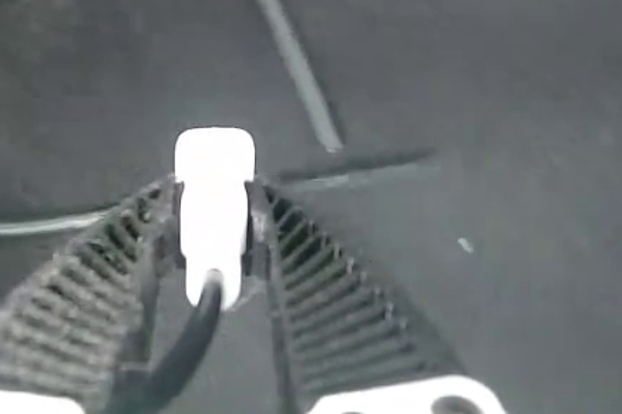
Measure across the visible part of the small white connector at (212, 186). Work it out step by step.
Real size ≈ 3.0 cm
Edges: (207, 278), (216, 128)
Size in the image = √((216 − 207)² + (278 − 128)²) = 150 px
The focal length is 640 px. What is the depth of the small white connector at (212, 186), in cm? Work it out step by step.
Depth = focal length × real size ÷ size in the image = 640 × 3.0 ÷ 150 = 12.8 cm
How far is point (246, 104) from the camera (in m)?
0.178
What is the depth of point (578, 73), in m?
0.174
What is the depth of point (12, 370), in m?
0.081
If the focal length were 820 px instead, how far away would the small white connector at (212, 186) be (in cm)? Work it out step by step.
Depth = focal length × real size ÷ size in the image = 820 × 3.0 ÷ 150 = 16.4 cm
